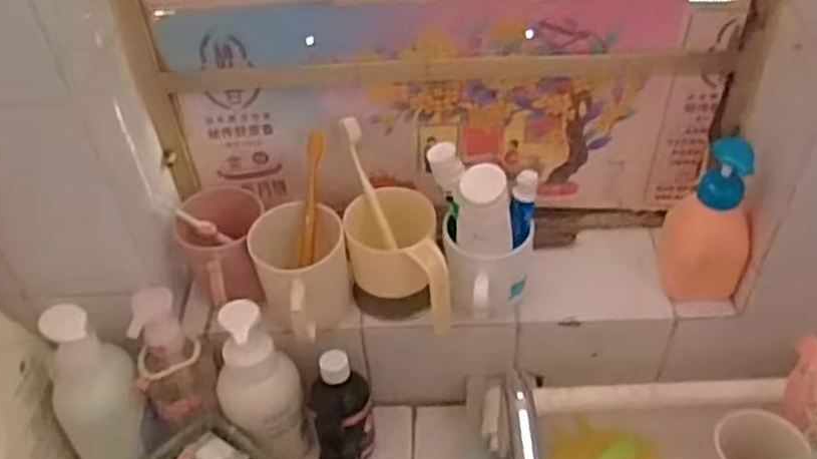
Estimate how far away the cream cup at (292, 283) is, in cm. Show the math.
Opposite edges: (300, 201), (301, 341)
Actual size ≈ 12.6 cm
Apparent size = √((301 − 300)² + (341 − 201)²) = 140 px
Focal length ≈ 750 px
Depth = focal length × actual size ÷ apparent size = 750 × 12.6 ÷ 140 = 67.5 cm
